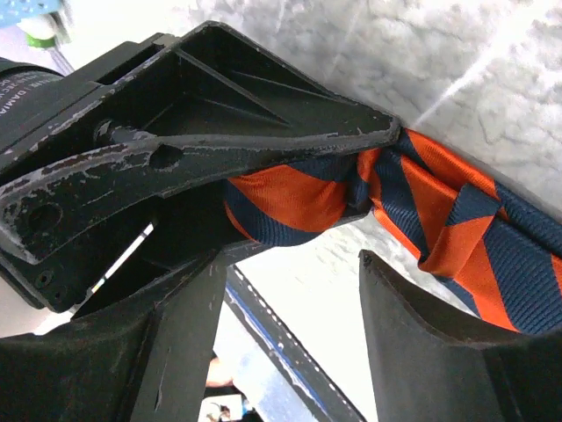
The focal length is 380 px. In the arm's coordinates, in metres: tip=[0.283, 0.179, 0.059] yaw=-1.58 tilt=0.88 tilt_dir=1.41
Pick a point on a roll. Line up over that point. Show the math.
Roll: pixel (303, 198)
Spot straight below the gripper: (377, 202)
Error right in the picture: about -0.002 m
Error up in the picture: about 0.025 m
Picture right, in the arm's axes = (cos(yaw), sin(yaw)) = (cos(-1.58), sin(-1.58)) = (-0.009, -1.000)
Picture up, in the arm's axes = (-sin(yaw), cos(yaw)) = (1.000, -0.009)
Move = error right * picture right + error up * picture up = -0.002 * (-0.009, -1.000) + 0.025 * (1.000, -0.009) = (0.025, 0.002) m
Goal = tip + move = (0.283, 0.179) + (0.025, 0.002) = (0.308, 0.181) m
Length of the move = sqrt(0.025^2 + 0.002^2) = 0.025 m
Lined up before the move (within 0.02 m)? 0.025 >= 0.02, so no
